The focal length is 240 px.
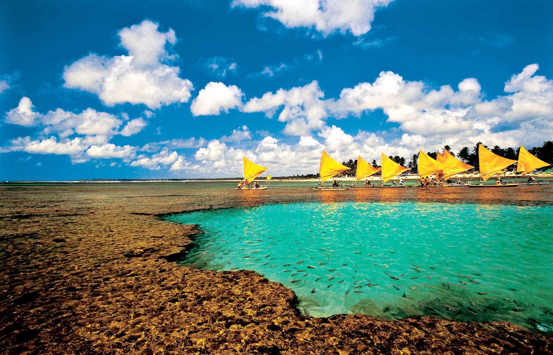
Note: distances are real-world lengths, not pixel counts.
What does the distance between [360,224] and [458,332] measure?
1305cm

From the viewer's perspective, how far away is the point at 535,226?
15594 millimetres

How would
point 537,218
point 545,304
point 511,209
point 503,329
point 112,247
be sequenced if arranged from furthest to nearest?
1. point 511,209
2. point 537,218
3. point 112,247
4. point 545,304
5. point 503,329

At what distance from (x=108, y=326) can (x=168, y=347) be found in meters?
1.67

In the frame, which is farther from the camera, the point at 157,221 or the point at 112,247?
the point at 157,221

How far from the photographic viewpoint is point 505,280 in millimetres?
7746

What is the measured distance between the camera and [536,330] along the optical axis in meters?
5.00

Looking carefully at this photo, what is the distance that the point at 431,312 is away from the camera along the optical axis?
5.86m

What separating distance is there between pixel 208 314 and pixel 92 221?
1852 cm

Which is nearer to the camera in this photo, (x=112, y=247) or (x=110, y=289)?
(x=110, y=289)

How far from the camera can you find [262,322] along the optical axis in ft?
17.1

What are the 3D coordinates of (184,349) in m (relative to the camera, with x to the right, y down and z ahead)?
(-1.63, 3.05, 4.27)

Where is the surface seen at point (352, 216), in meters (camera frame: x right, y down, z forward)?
(6.78, 3.48, 21.56)

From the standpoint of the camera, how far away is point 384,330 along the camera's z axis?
4.91 m

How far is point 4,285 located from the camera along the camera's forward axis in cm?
715

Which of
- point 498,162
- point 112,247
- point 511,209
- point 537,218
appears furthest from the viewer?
point 498,162

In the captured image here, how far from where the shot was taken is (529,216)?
19.3m

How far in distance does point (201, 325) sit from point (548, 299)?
9.01m

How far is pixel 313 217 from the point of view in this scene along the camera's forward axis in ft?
69.7

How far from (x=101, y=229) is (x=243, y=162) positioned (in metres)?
50.1

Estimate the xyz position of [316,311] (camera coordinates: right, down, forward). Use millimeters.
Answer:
(1003, 3351, 6023)

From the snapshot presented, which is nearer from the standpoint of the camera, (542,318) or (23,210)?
(542,318)

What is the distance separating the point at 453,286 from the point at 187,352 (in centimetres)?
759
